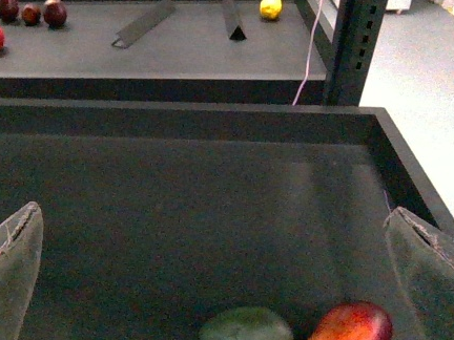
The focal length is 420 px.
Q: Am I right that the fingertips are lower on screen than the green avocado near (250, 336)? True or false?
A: False.
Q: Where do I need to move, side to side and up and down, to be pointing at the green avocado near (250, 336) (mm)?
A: Right by 67 mm, then down by 346 mm.
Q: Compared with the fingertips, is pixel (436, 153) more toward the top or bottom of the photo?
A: Top.
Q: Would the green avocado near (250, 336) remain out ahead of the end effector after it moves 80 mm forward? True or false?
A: True.
